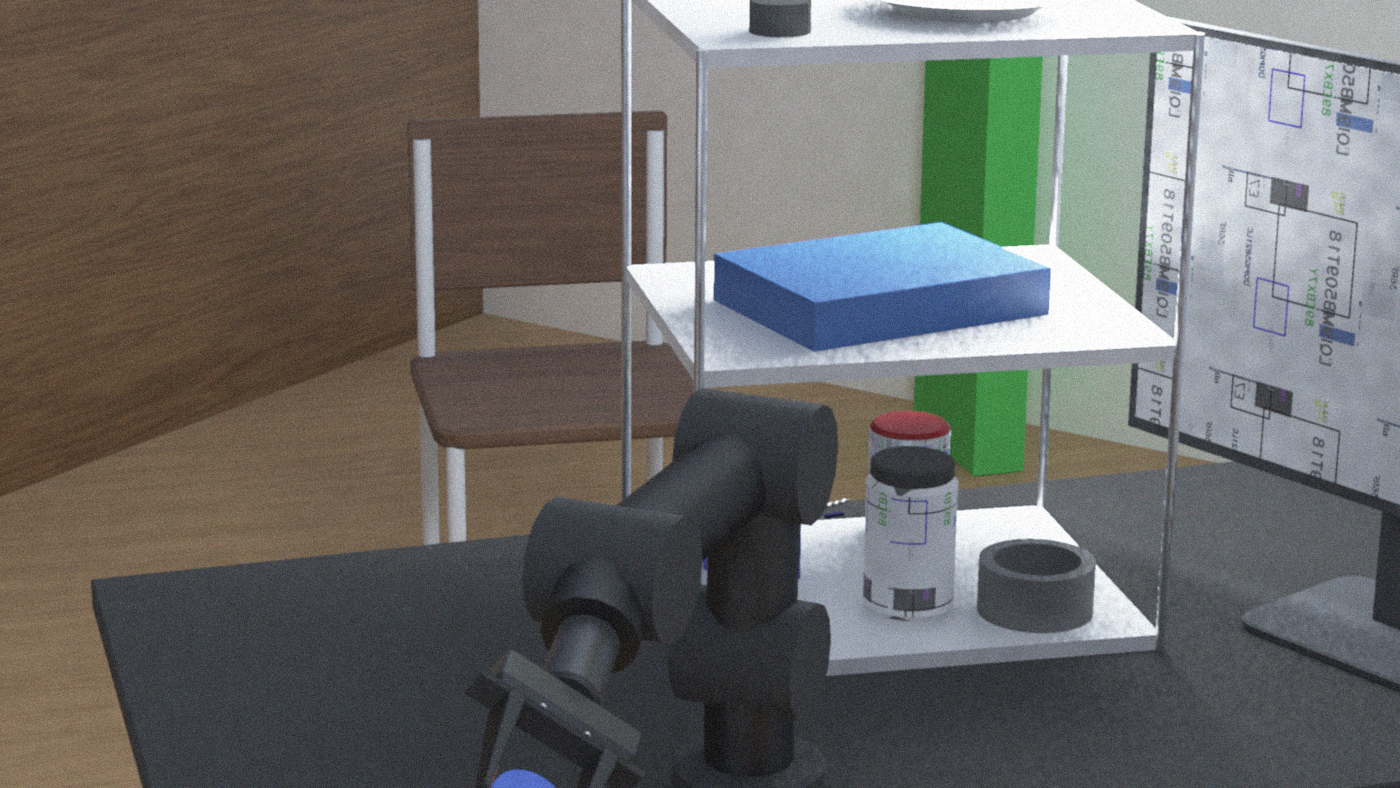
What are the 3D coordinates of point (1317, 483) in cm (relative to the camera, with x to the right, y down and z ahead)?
(53.7, 7.8, 241.7)

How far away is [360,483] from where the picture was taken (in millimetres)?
5314

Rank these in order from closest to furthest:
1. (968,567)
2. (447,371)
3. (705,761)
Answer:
1. (705,761)
2. (968,567)
3. (447,371)

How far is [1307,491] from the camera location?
274.8cm

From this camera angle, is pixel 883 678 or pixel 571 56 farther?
pixel 571 56

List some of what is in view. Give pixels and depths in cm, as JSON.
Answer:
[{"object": "box", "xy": [880, 286], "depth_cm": 229.1}, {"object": "jar", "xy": [910, 533], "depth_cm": 235.9}]

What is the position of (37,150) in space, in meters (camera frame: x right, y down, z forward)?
(-1.227, -0.451, 5.150)

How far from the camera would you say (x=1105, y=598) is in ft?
8.013

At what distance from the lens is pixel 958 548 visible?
2554mm

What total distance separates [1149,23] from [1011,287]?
0.820 ft

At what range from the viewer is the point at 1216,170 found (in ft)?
7.994

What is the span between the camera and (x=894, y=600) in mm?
2381

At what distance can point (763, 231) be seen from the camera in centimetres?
592.2

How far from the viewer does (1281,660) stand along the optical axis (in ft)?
7.714

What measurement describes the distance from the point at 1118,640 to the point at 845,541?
312 mm

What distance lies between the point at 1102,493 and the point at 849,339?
56.0 centimetres

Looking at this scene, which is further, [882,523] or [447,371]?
[447,371]

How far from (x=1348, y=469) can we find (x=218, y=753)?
3.220 ft
